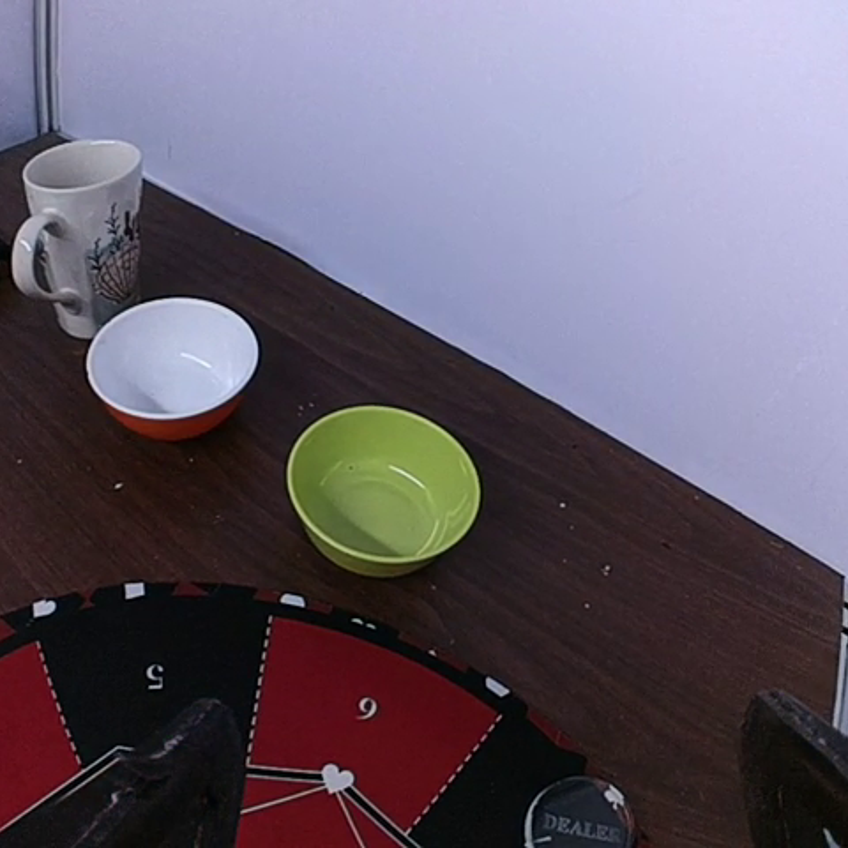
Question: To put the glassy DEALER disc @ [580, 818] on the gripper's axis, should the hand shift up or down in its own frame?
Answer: down

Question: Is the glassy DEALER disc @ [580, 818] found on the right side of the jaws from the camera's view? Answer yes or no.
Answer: yes

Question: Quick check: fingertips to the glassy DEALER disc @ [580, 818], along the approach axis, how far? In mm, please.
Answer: 100

